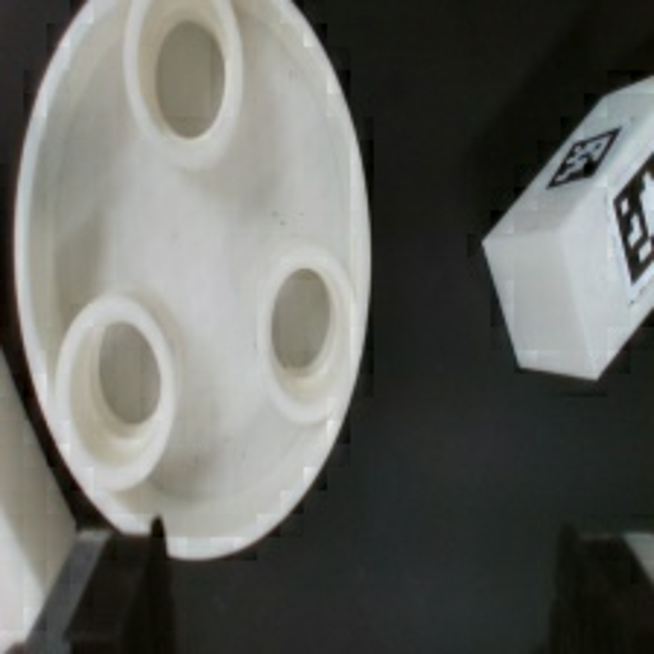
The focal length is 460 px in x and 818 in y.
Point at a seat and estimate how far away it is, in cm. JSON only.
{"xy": [176, 264], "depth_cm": 15.2}
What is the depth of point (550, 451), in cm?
20.1
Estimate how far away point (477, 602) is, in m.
0.201
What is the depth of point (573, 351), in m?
0.167
